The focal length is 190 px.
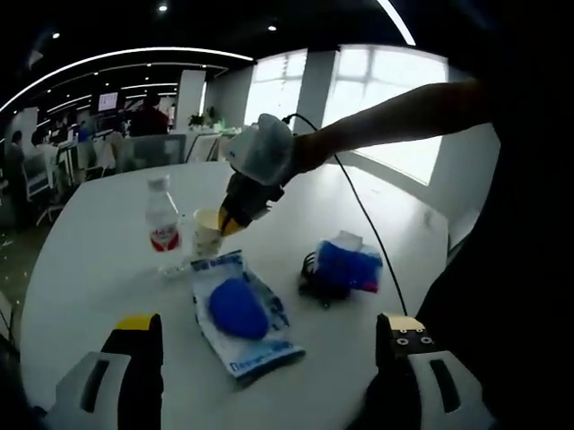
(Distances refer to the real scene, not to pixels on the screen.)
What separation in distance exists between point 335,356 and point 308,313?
0.276ft

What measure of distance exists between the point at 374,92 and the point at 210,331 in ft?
8.467

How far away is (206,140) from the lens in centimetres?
113.7

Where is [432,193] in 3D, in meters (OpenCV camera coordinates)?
(1.588, -0.336, 1.450)

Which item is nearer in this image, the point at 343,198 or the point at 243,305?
the point at 243,305

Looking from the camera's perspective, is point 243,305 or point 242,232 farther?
point 242,232

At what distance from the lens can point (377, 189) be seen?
952 millimetres

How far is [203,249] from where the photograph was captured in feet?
1.072

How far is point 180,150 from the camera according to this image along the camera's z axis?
955 millimetres

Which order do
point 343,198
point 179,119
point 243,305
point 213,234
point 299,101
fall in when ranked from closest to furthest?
point 243,305
point 213,234
point 343,198
point 299,101
point 179,119

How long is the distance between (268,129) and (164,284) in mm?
294

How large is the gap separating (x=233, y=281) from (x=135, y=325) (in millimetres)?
225

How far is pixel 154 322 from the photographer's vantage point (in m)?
0.081

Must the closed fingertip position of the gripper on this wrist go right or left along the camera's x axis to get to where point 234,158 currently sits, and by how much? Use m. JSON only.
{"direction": "left", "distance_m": 0.051}

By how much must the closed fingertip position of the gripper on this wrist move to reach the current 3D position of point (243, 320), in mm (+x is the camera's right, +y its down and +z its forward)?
(-46, 81, 118)

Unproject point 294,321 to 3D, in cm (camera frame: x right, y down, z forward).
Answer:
(2.5, 14.4, 26.5)

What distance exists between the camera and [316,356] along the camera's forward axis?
0.708ft

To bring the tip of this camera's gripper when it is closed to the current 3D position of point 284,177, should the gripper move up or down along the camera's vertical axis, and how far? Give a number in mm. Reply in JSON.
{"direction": "up", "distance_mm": 122}

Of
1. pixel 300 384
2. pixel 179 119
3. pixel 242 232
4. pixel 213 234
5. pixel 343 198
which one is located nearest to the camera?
pixel 300 384

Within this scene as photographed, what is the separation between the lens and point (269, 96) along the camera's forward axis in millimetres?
3064

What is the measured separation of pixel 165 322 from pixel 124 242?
0.816 feet

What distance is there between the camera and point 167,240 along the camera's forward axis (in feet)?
0.848

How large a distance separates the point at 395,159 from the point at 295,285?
212.4 centimetres

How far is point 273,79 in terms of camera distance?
112.37 inches

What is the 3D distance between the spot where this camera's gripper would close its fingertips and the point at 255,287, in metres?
0.184

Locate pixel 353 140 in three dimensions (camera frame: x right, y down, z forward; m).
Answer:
(0.111, -0.126, 0.242)

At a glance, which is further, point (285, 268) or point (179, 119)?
point (179, 119)
